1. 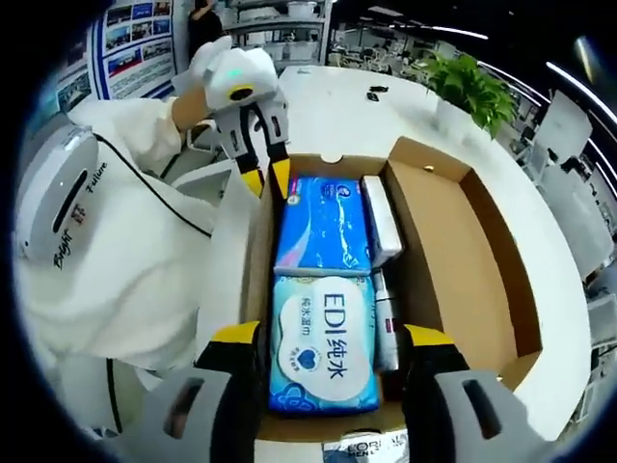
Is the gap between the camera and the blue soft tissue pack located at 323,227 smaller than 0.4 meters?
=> Yes
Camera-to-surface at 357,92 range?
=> 0.72 meters
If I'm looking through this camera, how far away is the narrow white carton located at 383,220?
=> 0.22 meters
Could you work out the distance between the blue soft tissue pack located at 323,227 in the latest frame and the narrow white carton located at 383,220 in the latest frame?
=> 0.07 meters
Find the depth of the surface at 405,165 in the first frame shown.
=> 0.26 meters
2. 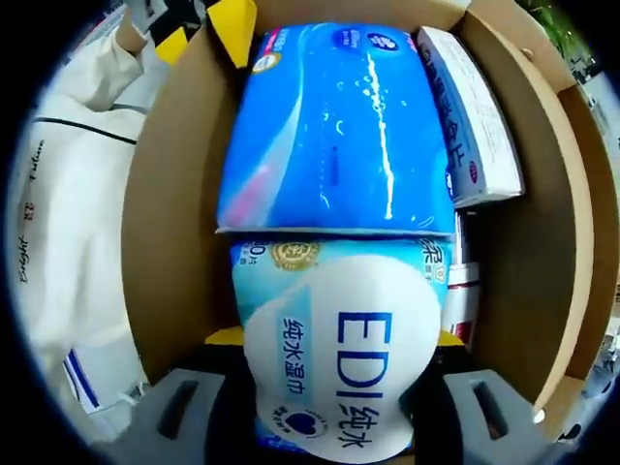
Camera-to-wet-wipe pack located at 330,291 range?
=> 0.06 meters
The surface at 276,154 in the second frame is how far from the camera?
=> 0.07 meters
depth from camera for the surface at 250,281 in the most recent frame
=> 0.07 meters
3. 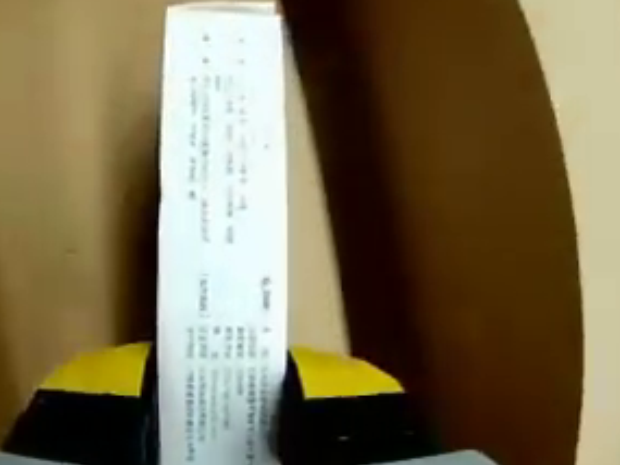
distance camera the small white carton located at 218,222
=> 0.09 meters
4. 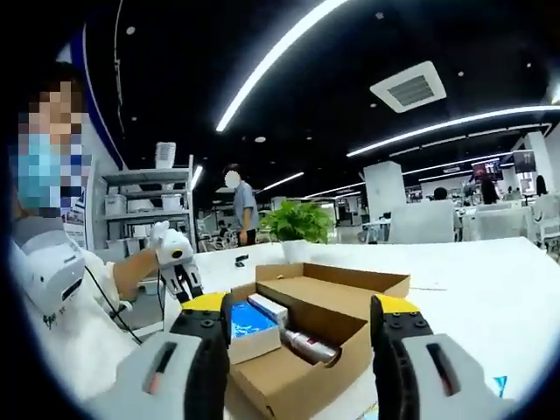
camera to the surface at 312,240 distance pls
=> 0.86 meters
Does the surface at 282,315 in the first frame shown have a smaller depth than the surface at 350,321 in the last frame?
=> Yes
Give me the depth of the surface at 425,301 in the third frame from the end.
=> 0.06 meters
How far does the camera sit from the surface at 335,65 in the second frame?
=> 0.07 meters
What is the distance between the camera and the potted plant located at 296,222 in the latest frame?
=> 0.88 meters
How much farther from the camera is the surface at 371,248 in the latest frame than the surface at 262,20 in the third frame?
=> 0.94 meters
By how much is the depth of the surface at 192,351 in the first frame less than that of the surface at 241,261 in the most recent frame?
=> 0.90 meters
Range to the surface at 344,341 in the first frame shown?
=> 0.15 meters
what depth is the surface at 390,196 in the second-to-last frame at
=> 0.17 meters
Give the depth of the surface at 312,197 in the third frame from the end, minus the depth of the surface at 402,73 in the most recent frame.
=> -1.31 meters
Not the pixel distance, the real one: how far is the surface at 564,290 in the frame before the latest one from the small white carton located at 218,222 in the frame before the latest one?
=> 0.09 meters
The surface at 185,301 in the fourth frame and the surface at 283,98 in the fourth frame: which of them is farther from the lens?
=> The surface at 283,98 in the fourth frame
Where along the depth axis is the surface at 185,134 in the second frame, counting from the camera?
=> 0.06 meters
